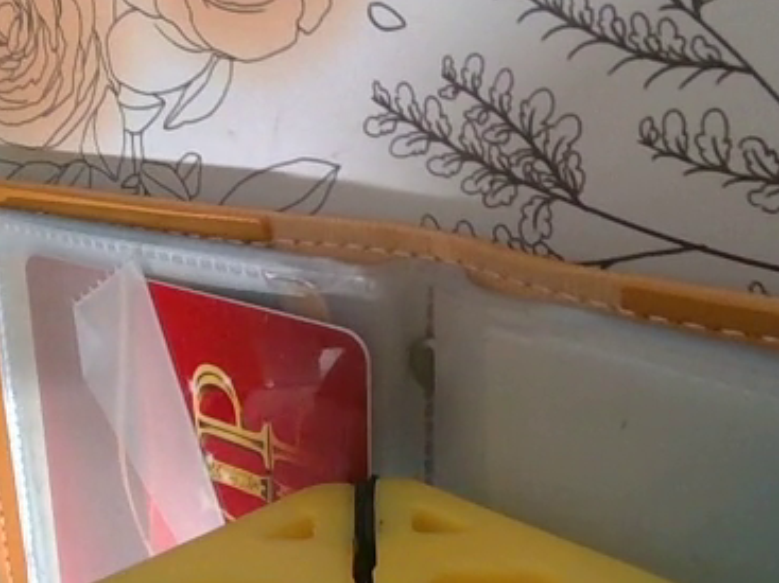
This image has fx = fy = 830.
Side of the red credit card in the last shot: left.
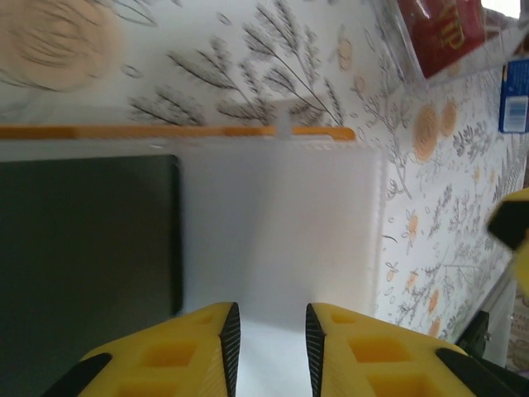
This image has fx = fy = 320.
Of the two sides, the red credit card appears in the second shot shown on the right.
